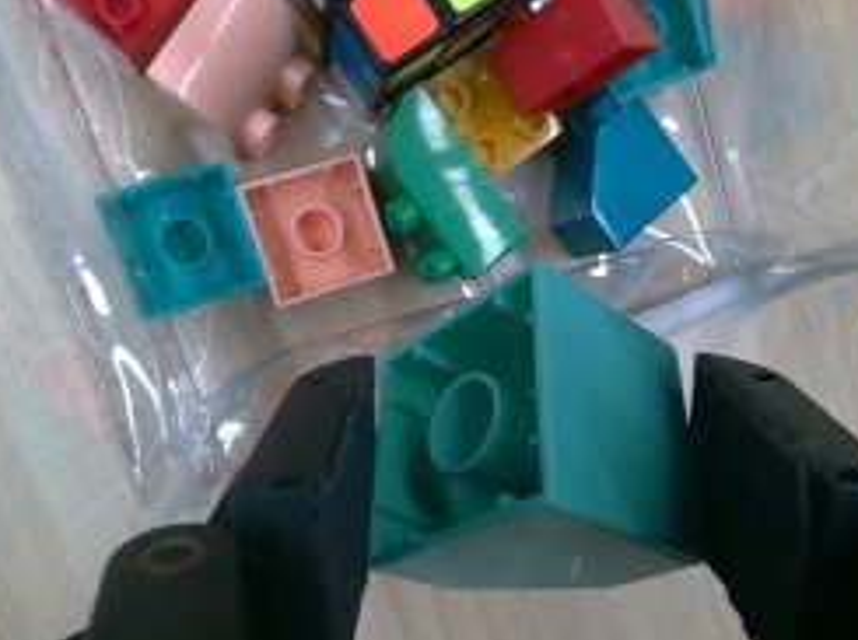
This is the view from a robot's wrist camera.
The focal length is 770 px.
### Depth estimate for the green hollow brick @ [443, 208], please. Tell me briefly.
From the viewpoint of this photo, the green hollow brick @ [443, 208] is 18.9 centimeters away.

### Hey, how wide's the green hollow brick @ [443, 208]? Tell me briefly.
The green hollow brick @ [443, 208] measures 2.7 centimeters across.

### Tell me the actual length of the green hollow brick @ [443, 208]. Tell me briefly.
Judging from the image, the green hollow brick @ [443, 208] is about 4.4 centimeters long.

